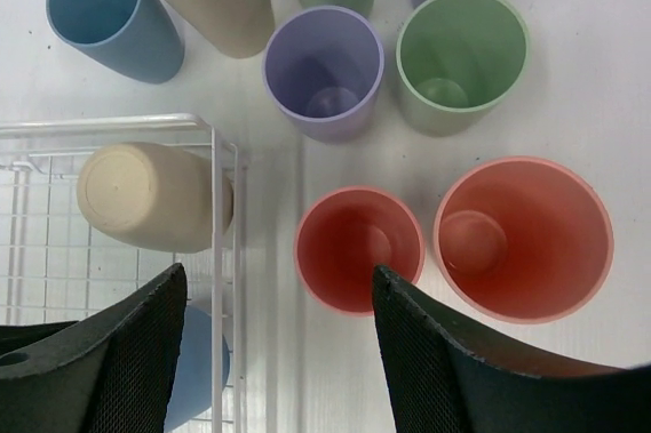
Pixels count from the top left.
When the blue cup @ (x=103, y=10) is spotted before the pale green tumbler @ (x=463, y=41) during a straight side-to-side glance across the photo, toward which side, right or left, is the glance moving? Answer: Right.
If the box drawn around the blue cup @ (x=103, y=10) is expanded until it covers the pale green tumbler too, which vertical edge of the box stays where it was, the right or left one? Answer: Left.
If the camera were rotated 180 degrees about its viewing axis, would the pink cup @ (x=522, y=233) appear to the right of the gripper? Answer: No.
